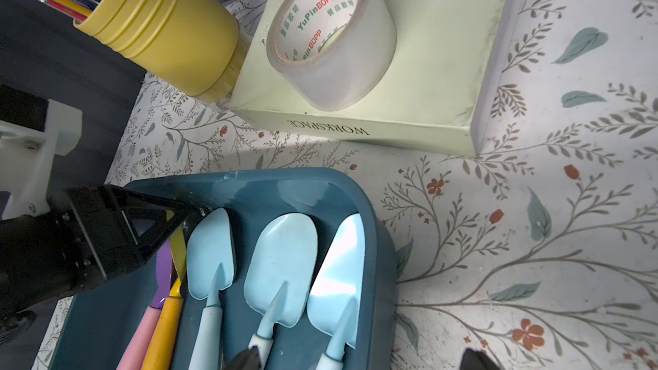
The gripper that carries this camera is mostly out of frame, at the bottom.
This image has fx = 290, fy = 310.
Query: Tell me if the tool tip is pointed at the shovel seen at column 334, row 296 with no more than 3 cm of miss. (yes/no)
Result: No.
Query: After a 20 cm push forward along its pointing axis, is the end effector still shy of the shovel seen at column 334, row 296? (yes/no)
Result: No.
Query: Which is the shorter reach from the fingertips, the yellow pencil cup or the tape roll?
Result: The tape roll.
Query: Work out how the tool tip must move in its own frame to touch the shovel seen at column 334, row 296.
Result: Left by 2.3 cm, down by 6.8 cm, forward by 10.3 cm.
